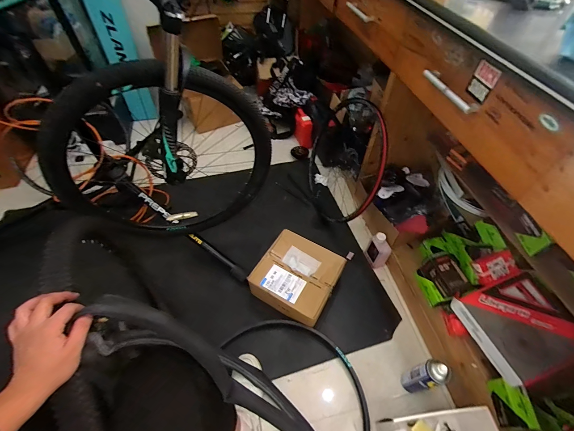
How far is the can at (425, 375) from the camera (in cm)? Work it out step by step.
Edge pixels: (400, 383), (448, 367)
Real span ≈ 15.0 cm
Span in the image = √((448 − 400)² + (383 − 367)²) = 51 px
Focal length ≈ 280 px
Depth = focal length × real span / span in the image = 280 × 15.0 / 51 = 82.4 cm
